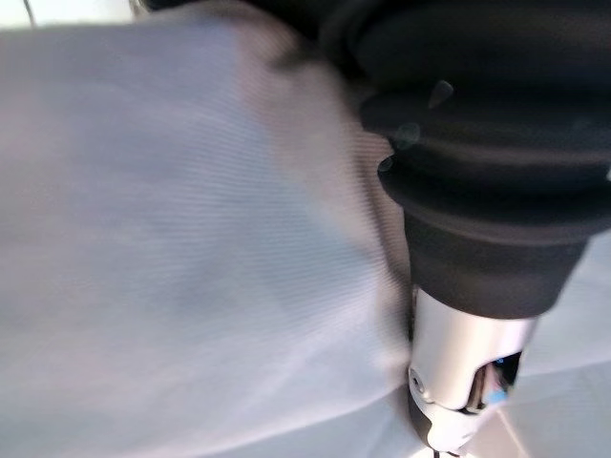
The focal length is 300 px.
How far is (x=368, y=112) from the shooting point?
6.5 centimetres

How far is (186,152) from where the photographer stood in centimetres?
6.7

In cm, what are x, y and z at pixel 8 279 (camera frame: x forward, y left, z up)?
(6.3, 6.5, -0.7)

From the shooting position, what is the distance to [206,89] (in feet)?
0.208

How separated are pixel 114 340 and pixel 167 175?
45 mm

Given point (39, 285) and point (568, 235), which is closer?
point (568, 235)

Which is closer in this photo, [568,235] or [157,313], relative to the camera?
[568,235]

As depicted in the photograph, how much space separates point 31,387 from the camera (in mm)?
70

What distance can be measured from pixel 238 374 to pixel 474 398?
6.1cm

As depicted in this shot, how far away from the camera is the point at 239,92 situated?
66 millimetres

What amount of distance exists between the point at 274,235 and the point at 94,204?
0.150ft

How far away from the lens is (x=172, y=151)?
0.067 m

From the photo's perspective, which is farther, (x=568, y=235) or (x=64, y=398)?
(x=64, y=398)

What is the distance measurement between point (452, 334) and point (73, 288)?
96 millimetres

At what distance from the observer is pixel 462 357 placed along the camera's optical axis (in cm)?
7.4

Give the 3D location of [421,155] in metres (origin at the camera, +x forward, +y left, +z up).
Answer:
(0.060, -0.022, 0.018)

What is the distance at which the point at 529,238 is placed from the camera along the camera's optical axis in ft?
0.191

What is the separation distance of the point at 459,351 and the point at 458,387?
0.041 feet

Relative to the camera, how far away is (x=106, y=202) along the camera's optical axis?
7.4 centimetres

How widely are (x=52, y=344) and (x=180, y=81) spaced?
70 millimetres

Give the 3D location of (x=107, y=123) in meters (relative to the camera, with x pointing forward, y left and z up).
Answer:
(0.068, 0.047, 0.028)
